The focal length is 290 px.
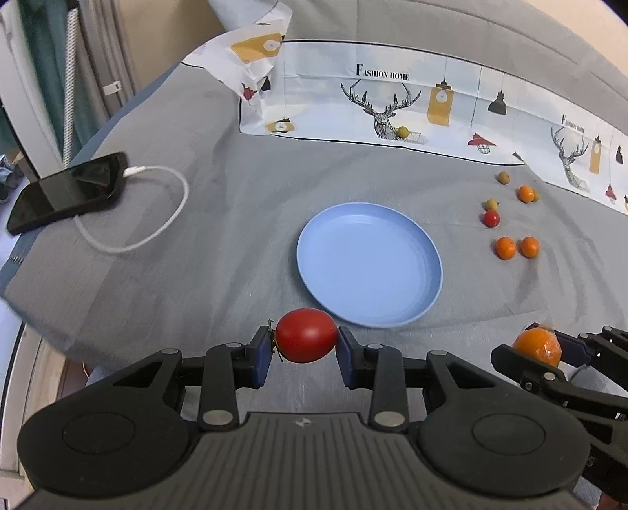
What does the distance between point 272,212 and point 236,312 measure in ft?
0.549

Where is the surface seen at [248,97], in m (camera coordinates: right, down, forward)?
(-0.121, -0.344, 0.532)

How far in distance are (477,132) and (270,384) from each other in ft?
2.368

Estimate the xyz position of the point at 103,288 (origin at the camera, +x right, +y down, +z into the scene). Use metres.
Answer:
(-0.169, 0.022, 0.200)

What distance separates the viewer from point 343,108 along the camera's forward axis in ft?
2.007

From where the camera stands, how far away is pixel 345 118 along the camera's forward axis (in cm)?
60.0

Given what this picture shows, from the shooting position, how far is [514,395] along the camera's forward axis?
0.194 ft

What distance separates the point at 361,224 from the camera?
42.0 cm

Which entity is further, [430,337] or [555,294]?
[555,294]

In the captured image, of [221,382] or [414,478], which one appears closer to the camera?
[414,478]

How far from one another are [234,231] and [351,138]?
32.8cm

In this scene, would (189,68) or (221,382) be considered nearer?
(221,382)

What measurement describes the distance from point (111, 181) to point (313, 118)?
48.1cm

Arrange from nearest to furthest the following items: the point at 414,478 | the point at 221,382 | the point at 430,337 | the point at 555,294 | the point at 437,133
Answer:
the point at 414,478 → the point at 221,382 → the point at 430,337 → the point at 555,294 → the point at 437,133

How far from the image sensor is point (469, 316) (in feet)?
1.130

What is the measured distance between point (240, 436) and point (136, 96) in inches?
20.45

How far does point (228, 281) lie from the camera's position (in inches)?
14.30

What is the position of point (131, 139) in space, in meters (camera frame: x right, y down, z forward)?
(-0.207, -0.145, 0.279)

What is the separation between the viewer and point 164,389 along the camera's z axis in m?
0.068

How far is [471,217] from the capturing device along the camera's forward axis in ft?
1.488

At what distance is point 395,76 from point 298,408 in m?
0.676

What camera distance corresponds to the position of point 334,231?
16.13 inches

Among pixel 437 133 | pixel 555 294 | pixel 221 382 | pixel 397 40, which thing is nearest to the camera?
pixel 221 382
